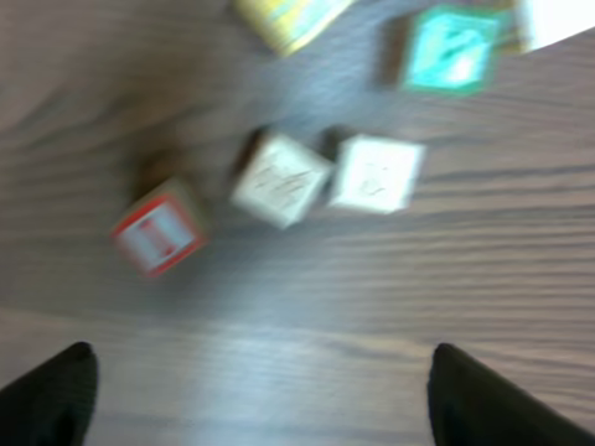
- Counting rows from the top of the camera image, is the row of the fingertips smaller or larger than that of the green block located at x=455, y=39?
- The row number is larger for the fingertips.
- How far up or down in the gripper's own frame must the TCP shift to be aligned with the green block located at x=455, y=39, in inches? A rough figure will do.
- Move 3 in up.
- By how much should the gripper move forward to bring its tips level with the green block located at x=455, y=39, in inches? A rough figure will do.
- It's 4 in.
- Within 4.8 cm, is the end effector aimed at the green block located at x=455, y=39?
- No
